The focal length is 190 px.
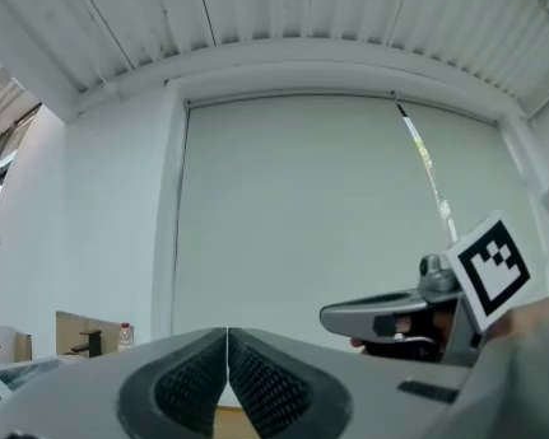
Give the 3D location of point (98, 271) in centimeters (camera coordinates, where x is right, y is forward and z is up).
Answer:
(-88.8, 69.9, -26.9)

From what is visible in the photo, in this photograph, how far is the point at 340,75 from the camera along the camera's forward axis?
1.29m

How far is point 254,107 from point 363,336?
1.52 metres

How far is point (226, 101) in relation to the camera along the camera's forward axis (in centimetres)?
133.5

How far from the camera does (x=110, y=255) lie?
73.3 cm

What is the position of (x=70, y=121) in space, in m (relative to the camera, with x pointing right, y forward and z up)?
(-1.911, 1.105, 1.045)

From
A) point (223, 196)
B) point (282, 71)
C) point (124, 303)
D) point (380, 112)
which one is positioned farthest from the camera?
point (380, 112)

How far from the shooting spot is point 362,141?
4.125 ft

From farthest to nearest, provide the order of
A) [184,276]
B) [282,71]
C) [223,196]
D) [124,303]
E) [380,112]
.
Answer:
[380,112], [282,71], [223,196], [184,276], [124,303]

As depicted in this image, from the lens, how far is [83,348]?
16.60 inches

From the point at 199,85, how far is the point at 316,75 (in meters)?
0.87

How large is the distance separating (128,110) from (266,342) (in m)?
1.78

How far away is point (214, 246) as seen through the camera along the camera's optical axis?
37.76 inches

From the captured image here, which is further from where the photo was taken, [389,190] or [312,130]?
[312,130]

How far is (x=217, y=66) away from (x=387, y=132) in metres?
1.32

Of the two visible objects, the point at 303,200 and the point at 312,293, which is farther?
the point at 303,200

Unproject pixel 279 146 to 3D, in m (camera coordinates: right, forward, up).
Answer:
(0.043, 1.202, 0.459)

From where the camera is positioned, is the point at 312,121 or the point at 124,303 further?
the point at 312,121

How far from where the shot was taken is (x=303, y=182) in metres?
1.12

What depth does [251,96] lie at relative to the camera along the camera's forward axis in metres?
1.34

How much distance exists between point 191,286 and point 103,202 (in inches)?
28.78

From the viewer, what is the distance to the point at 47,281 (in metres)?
0.63

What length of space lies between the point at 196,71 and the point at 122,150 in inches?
32.79
